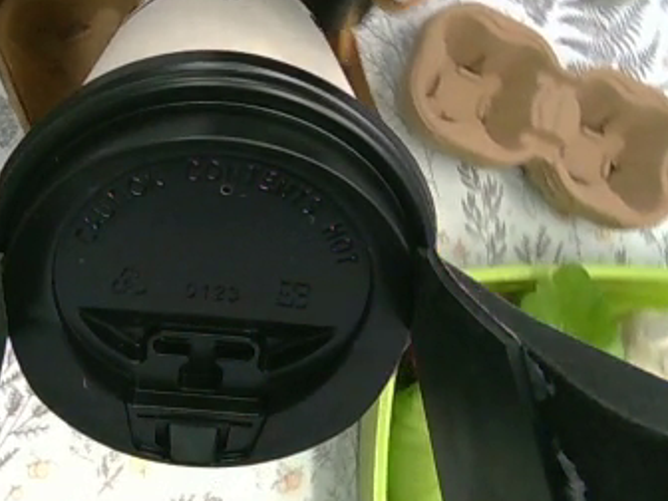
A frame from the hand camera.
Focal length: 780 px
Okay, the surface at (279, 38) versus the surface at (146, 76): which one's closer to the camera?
the surface at (146, 76)
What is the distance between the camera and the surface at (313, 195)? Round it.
13 centimetres
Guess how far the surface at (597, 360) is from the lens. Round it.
10 centimetres
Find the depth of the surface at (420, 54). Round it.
53 centimetres
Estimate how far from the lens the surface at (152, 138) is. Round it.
12 centimetres
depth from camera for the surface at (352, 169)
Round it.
13 centimetres
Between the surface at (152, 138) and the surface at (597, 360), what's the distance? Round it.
7 centimetres
